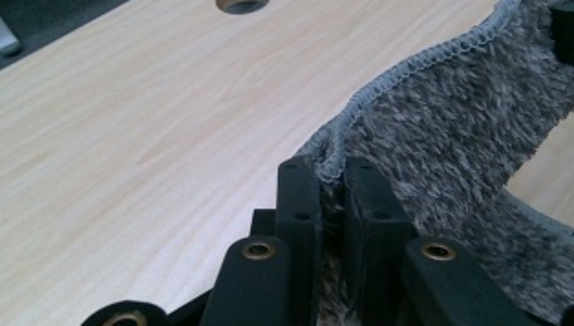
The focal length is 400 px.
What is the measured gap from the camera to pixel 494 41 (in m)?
0.106

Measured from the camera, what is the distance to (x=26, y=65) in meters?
0.328

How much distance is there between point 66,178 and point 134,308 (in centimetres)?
22.5

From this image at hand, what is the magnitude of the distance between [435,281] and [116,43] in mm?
344

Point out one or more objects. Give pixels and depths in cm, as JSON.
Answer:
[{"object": "towel", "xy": [459, 125], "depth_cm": 10.8}]

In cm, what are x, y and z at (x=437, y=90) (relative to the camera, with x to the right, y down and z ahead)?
(3.9, -1.8, 10.2)

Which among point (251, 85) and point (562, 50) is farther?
point (251, 85)

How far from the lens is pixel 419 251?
0.225 feet

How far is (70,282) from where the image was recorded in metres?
0.212

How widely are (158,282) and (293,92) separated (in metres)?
0.155

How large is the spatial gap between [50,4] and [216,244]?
1.804 m

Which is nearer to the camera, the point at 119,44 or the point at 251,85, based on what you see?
the point at 251,85

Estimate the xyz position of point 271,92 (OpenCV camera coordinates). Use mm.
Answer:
(-11, -50, 287)

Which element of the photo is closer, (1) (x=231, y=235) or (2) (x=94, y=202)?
(1) (x=231, y=235)

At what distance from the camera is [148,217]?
233 millimetres

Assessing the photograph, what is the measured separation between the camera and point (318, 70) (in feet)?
0.974

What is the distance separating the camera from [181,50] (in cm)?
32.3

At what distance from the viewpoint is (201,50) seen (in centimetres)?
32.2
